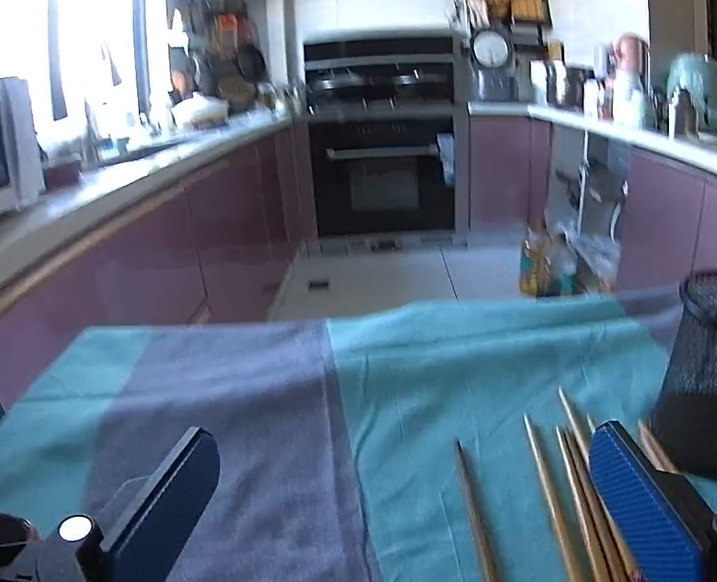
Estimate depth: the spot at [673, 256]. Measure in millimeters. Approx. 1033 millimeters
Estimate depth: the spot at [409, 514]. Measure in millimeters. Approx. 210 millimeters
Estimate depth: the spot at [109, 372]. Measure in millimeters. Approx. 342 millimeters
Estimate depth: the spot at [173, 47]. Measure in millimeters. Approx. 1956 millimeters
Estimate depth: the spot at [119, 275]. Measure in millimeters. Approx. 737 millimeters
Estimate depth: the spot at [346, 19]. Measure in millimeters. Approx. 2499 millimeters
